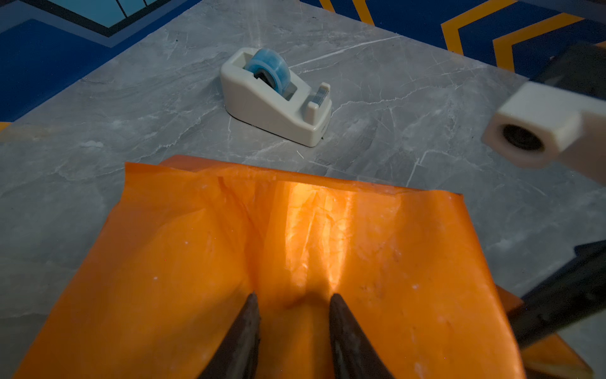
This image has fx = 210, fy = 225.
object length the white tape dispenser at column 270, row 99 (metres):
0.118
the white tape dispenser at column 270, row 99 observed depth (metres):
0.210
